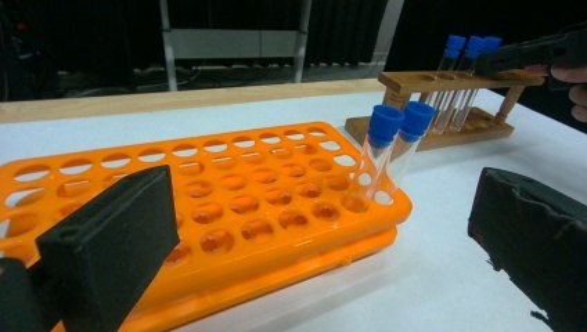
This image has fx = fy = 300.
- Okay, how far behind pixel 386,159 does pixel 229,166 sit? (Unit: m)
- Relative to the camera, pixel 229,166 is deeper than pixel 386,159 by 0.040 metres.
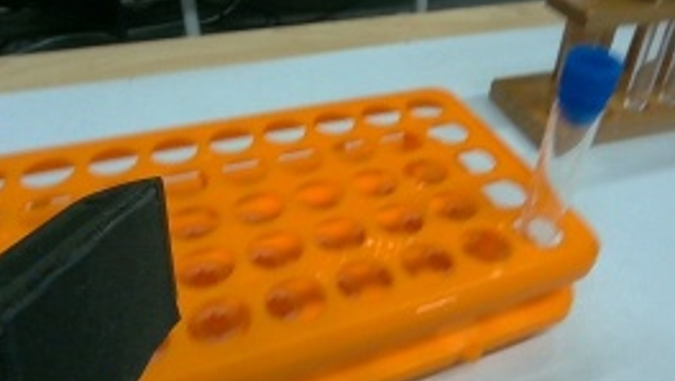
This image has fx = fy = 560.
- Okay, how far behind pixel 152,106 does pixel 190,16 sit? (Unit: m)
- Relative to the camera, pixel 190,16 is deeper than pixel 152,106 by 1.316 metres.
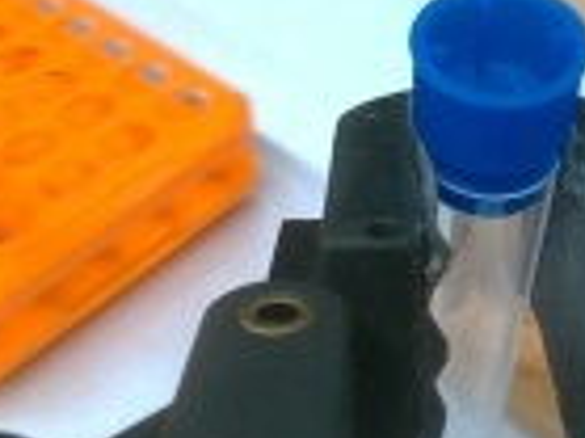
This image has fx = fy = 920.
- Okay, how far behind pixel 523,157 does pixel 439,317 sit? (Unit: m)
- Relative to the camera, pixel 439,317 is deeper than pixel 523,157 by 0.021 metres.
